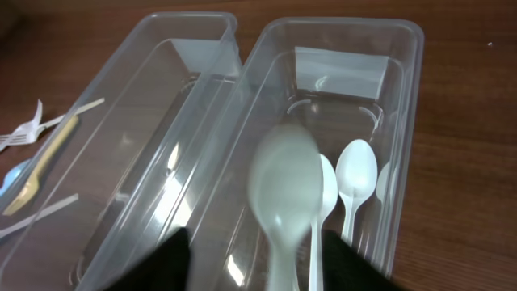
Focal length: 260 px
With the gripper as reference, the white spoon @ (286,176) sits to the right.
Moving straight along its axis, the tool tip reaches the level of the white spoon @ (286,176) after 5.0 in.
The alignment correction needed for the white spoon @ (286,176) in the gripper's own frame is 1.0 in to the right and 2.0 in down.
